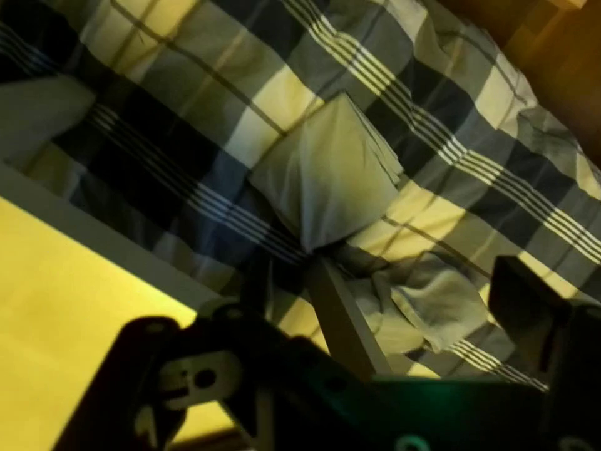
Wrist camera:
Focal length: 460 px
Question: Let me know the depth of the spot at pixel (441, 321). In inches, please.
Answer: 30.7

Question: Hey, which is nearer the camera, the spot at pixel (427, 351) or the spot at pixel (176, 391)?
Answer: spot at pixel (176, 391)

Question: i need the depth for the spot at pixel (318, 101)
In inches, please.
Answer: 26.2

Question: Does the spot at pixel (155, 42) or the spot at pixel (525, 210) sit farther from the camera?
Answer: spot at pixel (525, 210)

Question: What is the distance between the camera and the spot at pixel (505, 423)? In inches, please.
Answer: 3.3

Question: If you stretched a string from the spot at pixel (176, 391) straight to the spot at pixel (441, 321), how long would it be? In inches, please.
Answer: 28.7

